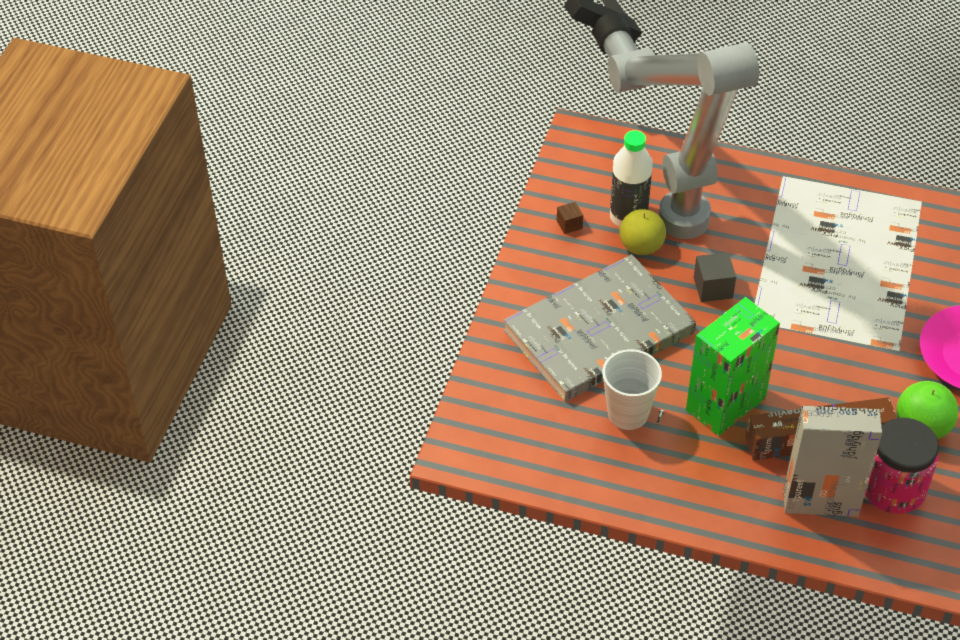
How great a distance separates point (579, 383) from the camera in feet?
7.955

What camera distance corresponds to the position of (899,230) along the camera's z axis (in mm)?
2632

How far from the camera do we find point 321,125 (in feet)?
13.205

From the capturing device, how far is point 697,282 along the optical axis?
2553 mm

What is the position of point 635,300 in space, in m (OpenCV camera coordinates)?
(0.221, -0.028, 2.519)

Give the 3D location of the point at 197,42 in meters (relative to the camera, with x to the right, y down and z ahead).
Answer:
(-0.670, -0.658, 4.207)

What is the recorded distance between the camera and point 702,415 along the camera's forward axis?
2396mm

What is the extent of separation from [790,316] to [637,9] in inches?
74.67

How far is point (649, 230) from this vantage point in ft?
8.397

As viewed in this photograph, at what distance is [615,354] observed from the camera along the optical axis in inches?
93.29

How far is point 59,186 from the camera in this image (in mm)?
3005

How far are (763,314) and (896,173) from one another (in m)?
1.718

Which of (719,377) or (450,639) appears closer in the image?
(719,377)

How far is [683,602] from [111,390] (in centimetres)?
111.8

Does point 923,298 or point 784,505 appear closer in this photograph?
point 784,505

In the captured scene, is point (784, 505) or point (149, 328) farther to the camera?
point (149, 328)

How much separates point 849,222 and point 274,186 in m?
1.617
